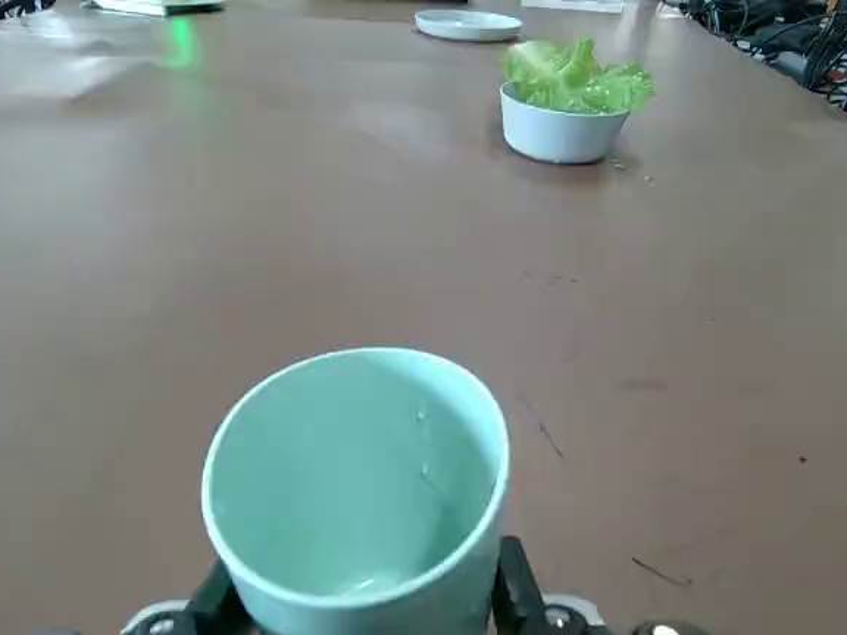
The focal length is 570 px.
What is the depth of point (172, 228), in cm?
37.7
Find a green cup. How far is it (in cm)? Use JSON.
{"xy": [358, 500], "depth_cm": 16.7}
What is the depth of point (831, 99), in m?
0.76
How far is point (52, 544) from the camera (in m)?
0.20
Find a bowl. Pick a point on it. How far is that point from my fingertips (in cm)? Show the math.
Where the fingertips would meet: at (379, 554), depth ≈ 15.6 cm
Bowl: at (559, 133), depth ≈ 47.9 cm
Forward = object depth − fingertip depth = 47.9 − 15.6 = 32.3 cm
Right of the fingertips ≈ 13.4 cm
Down from the fingertips ≈ -24.2 cm
Straight-line distance = √(forward² + right² + down²) = √(32.3² + 13.4² + (-24.2)²) = 42.5 cm
